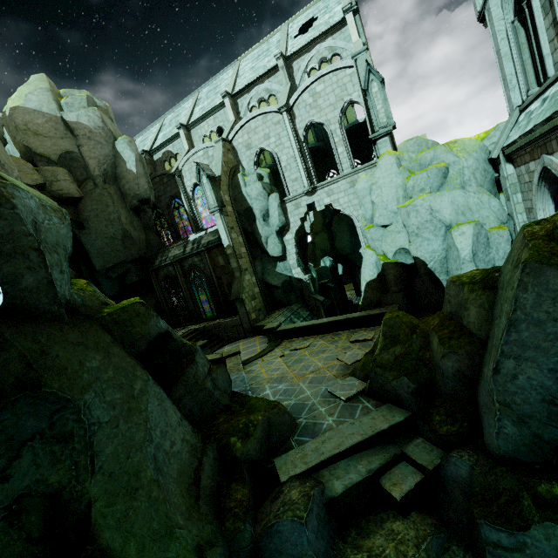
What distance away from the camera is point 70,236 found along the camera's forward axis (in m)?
7.02

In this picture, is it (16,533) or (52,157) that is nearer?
(16,533)

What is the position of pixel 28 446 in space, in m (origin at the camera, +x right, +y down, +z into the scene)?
(-3.57, 2.39, 3.97)

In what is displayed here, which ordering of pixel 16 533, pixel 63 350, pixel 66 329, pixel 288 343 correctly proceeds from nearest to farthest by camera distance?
pixel 16 533, pixel 63 350, pixel 66 329, pixel 288 343

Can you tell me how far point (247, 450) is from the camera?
6586 millimetres

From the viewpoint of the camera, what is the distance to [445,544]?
5277 millimetres

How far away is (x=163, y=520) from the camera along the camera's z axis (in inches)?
171

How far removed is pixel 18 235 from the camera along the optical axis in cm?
502

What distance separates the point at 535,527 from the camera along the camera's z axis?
3.95 m

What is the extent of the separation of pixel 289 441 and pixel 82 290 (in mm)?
7104

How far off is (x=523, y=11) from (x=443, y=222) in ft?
24.2

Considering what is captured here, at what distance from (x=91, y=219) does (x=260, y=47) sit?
2382cm

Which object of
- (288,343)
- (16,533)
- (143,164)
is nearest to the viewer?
(16,533)

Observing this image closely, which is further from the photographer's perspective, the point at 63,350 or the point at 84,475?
the point at 63,350

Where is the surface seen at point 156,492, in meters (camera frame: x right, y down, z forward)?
(-2.00, 3.49, 4.57)

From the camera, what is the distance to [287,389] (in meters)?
10.8

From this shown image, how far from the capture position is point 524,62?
32.4 feet

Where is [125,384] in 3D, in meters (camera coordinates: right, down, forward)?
(-3.02, 2.07, 5.50)

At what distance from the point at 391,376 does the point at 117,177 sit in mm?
26042

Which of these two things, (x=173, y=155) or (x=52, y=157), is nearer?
(x=52, y=157)

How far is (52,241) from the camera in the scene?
627cm

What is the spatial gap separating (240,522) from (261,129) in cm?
2392

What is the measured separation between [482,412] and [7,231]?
9.33 m
